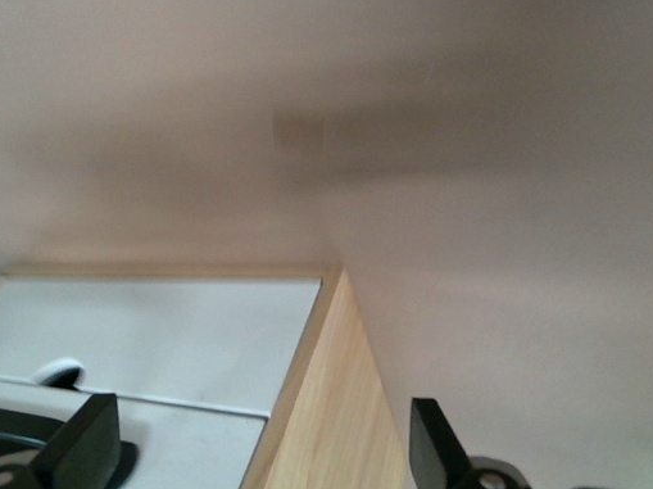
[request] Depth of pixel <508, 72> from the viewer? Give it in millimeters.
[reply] 224 millimeters.
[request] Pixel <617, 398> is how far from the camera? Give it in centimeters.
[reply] 35 centimeters.
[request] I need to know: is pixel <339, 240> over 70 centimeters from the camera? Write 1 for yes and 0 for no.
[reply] 0
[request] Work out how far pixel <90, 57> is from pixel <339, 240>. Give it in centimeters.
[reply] 18 centimeters.
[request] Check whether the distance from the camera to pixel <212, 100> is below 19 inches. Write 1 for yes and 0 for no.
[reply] 1
